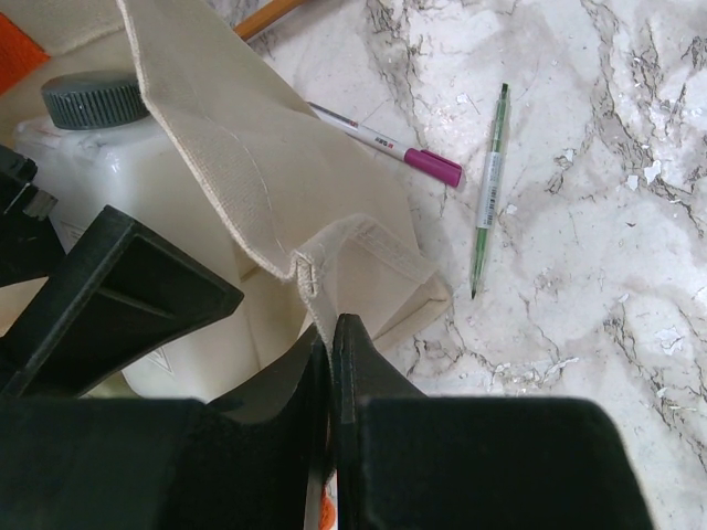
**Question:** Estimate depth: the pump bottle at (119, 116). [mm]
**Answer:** I don't see the pump bottle anywhere in the frame.

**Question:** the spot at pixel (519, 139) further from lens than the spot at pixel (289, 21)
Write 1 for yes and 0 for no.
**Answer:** 0

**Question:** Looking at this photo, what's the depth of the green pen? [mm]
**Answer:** 274mm

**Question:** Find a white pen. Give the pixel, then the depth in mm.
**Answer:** (386, 142), 305mm

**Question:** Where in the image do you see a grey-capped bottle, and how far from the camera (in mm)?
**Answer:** (144, 188), 158mm

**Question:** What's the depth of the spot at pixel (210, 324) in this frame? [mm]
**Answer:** 192mm

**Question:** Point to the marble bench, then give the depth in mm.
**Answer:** (574, 330), 259mm

